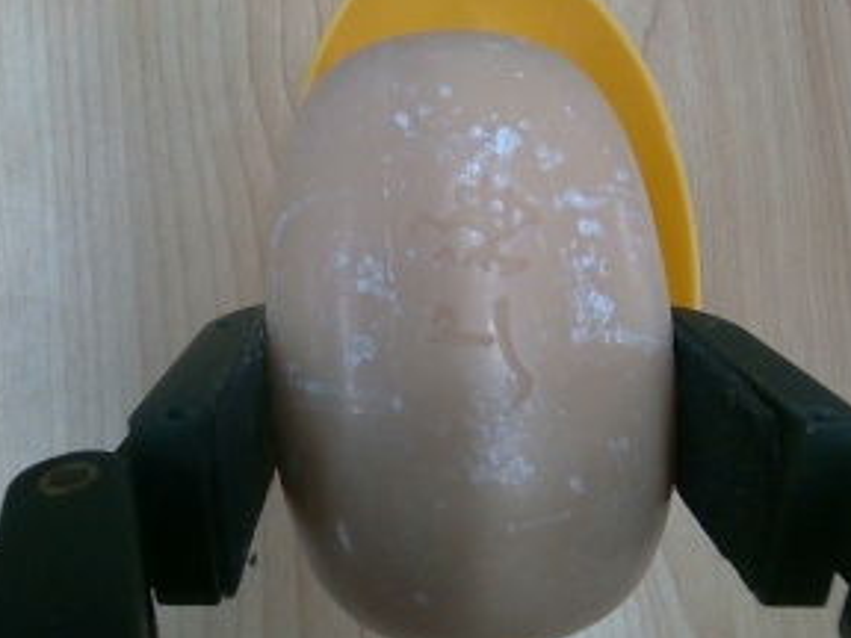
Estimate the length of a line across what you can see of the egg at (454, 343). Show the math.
Real size ≈ 5.3 cm
Edge pixels: (269, 353), (670, 332)
Size in the image = √((670 - 269)² + (353 - 332)²) = 402 px
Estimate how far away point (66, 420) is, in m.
0.163
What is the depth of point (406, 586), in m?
0.079
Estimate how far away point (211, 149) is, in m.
0.168
